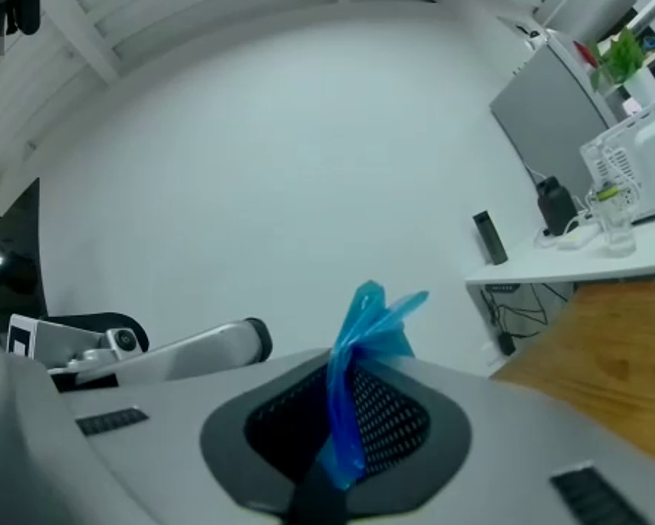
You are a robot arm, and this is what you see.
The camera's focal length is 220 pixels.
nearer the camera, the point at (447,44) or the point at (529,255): The point at (529,255)
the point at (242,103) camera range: 85.4 centimeters
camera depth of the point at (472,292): 81.2 centimeters
